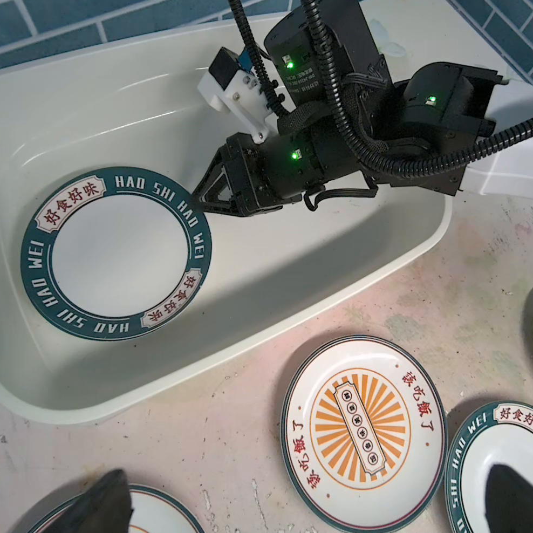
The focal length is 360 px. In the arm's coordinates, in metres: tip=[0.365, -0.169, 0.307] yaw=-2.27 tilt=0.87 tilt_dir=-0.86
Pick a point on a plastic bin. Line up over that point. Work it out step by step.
Plastic bin: at (70, 412)
Spot straight below the gripper: (244, 446)
Gap right in the image ≈ -0.132 m
Gap up in the image ≈ 0.025 m
Image right, in the arm's axes = (cos(yaw), sin(yaw)) = (cos(-2.27), sin(-2.27)) = (-0.644, -0.765)
Image up, in the arm's axes = (-sin(yaw), cos(yaw)) = (0.765, -0.644)
Move = gap right × image right + gap up × image up = -0.132 × (-0.644, -0.765) + 0.025 × (0.765, -0.644) = (0.104, 0.085) m
Goal = tip + move = (0.365, -0.169) + (0.104, 0.085) = (0.469, -0.084) m
Distance to move = √(0.104² + 0.085²) = 0.134 m
Lined up already (within 0.02 m)? 0.134 ≥ 0.02, so no
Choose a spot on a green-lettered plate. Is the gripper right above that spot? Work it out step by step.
Green-lettered plate: at (115, 253)
Spot straight below the gripper: (244, 446)
Gap right in the image ≈ -0.149 m
Gap up in the image ≈ 0.179 m
Image right, in the arm's axes = (cos(yaw), sin(yaw)) = (cos(-2.27), sin(-2.27)) = (-0.644, -0.765)
Image up, in the arm's axes = (-sin(yaw), cos(yaw)) = (0.765, -0.644)
Move = gap right × image right + gap up × image up = -0.149 × (-0.644, -0.765) + 0.179 × (0.765, -0.644) = (0.233, -0.001) m
Goal = tip + move = (0.365, -0.169) + (0.233, -0.001) = (0.598, -0.170) m
Distance to move = √(0.233² + (-0.001)²) = 0.233 m
Lined up (within 0.02 m)? 0.233 ≥ 0.02, so no
